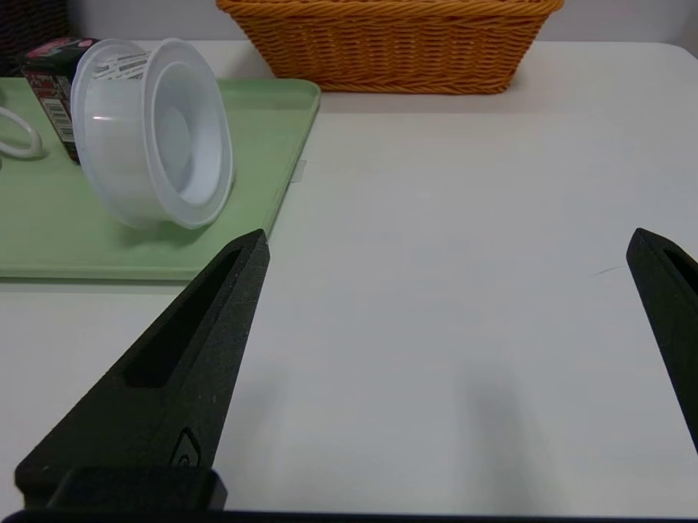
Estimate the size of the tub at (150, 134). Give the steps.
Actual size ≈ 9.1 cm
Edge pixels: (151, 52), (153, 225)
Size in pixels = √((153 − 151)² + (225 − 52)²) = 173 px
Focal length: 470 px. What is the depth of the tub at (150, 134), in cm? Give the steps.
Depth = focal length × actual size ÷ size in pixels = 470 × 9.1 ÷ 173 = 24.7 cm
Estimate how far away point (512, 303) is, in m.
0.25
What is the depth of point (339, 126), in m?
0.41
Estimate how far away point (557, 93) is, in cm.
45.8
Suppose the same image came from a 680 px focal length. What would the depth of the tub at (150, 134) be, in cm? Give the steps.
Depth = focal length × actual size ÷ size in pixels = 680 × 9.1 ÷ 173 = 35.8 cm
